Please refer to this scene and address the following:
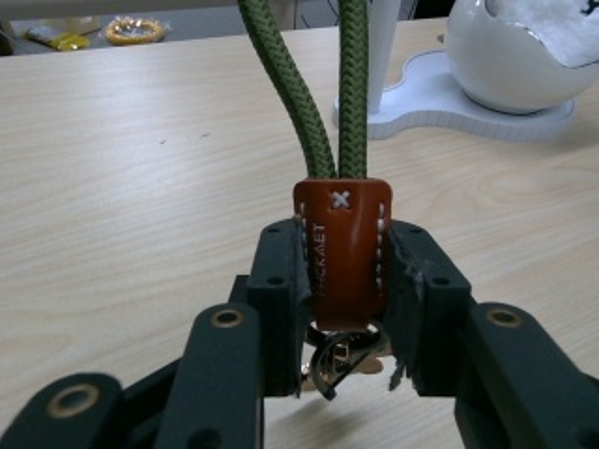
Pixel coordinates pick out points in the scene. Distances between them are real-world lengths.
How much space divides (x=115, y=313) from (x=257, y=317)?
16.1 centimetres

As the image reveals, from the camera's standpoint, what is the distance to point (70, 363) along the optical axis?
185 millimetres

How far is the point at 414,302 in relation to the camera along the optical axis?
0.079 metres

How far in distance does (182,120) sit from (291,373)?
0.297 m

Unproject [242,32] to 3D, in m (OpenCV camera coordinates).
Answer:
(-0.305, -1.027, 2.177)

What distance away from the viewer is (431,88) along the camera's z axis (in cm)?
37.8

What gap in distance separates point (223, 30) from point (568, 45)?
216.9cm

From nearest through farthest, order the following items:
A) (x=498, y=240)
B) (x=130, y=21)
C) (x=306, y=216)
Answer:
(x=306, y=216)
(x=498, y=240)
(x=130, y=21)

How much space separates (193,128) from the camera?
0.329 m

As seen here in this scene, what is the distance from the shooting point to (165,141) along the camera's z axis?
0.313 m

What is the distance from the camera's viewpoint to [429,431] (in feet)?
0.574

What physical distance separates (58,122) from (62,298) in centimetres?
17.7

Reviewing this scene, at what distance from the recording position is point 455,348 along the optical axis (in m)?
0.077

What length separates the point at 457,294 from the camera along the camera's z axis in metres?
0.074

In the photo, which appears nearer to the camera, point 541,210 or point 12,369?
point 12,369

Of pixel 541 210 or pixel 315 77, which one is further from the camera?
pixel 315 77

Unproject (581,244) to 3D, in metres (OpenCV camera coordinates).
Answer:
(0.187, 0.013, 0.263)
